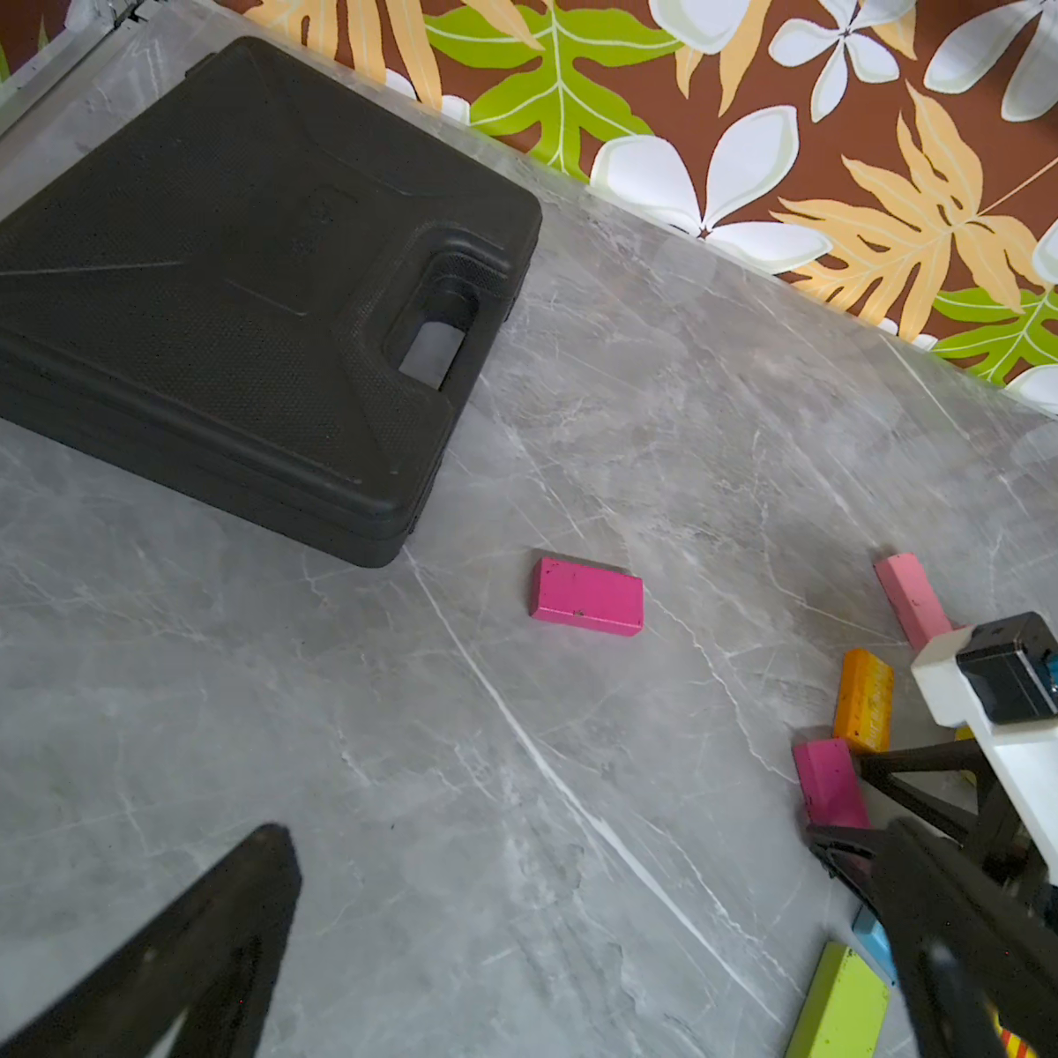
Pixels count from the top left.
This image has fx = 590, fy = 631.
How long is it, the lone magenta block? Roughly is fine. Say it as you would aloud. sixty-four millimetres
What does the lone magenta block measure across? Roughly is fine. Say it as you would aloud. thirty-four millimetres
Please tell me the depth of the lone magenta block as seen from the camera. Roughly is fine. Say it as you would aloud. three hundred fifteen millimetres
